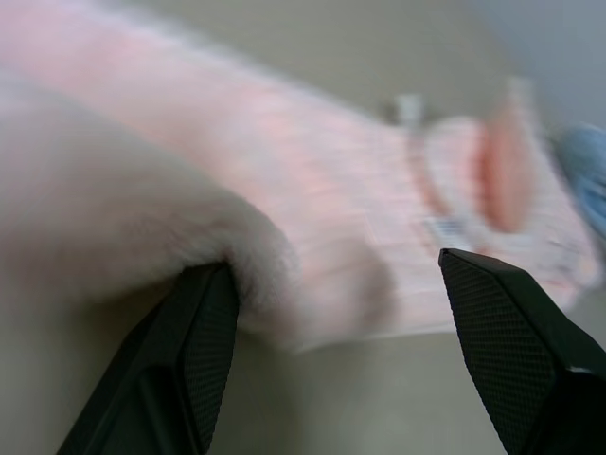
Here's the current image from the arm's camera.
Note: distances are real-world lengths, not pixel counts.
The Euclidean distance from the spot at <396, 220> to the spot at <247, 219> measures 9.2 centimeters.
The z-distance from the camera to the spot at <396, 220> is 16.1 centimeters.
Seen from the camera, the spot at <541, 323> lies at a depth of 6.5 centimeters.
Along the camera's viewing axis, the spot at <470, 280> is 8.7 centimeters out.
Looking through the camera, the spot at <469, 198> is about 20.0 centimeters away.
